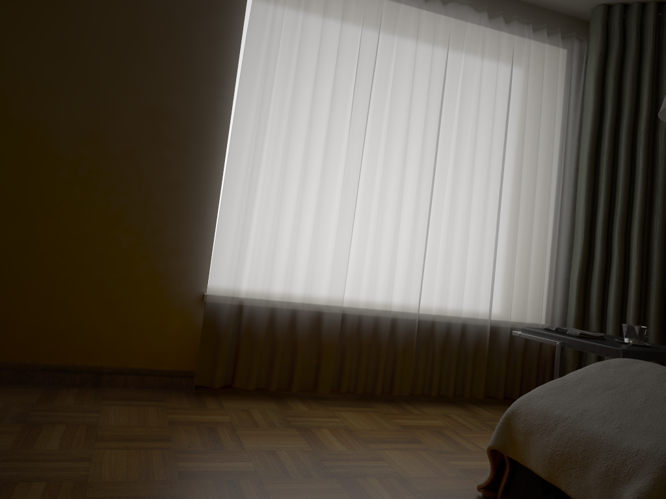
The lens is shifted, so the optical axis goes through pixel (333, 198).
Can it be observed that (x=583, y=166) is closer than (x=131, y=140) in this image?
No

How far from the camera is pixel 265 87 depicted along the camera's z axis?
9.68ft

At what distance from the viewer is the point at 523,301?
3.39 m

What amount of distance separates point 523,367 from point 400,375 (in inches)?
32.8

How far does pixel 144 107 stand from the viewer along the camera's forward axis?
2841mm

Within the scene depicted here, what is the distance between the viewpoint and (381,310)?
3.12 meters

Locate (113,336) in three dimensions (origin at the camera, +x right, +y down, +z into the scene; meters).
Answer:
(-1.05, 0.66, 2.74)

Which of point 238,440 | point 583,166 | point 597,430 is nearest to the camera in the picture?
point 597,430

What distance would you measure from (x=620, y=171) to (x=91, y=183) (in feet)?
9.61

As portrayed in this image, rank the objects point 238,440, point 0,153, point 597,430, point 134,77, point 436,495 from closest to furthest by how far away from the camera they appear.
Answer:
point 597,430, point 436,495, point 238,440, point 0,153, point 134,77

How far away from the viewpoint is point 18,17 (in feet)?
8.79

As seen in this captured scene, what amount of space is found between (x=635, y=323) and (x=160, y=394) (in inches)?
101

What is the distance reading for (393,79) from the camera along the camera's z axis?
10.5 feet

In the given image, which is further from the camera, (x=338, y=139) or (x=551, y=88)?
(x=551, y=88)

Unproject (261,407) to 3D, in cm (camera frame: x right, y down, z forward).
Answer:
(-34, 98, 270)

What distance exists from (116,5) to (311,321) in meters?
1.86

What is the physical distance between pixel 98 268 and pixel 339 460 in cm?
144

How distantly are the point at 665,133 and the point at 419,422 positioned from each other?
7.09 ft

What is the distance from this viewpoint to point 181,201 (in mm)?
2876

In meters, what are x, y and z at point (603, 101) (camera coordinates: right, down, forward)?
(1.68, -0.60, 3.56)

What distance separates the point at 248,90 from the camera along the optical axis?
2.93 metres

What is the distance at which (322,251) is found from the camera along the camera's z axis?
9.93 feet

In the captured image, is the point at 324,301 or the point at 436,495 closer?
the point at 436,495
